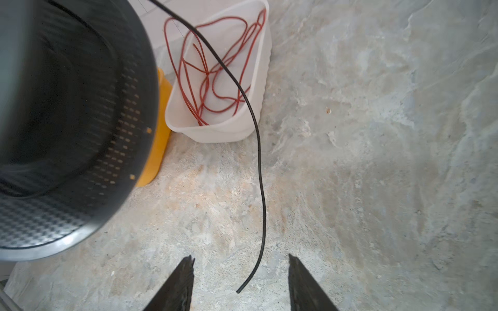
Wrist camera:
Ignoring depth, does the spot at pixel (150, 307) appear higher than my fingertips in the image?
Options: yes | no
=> no
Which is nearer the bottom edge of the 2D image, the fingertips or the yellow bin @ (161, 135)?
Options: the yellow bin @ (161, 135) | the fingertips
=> the fingertips
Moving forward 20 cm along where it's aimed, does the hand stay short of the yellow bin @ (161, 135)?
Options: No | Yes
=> Yes
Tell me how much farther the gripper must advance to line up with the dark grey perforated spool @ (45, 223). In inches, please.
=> 0.7 in
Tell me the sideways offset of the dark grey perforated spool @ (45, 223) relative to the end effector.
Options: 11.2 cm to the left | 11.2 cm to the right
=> 11.2 cm to the left
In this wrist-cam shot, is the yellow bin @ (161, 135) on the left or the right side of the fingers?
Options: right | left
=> left
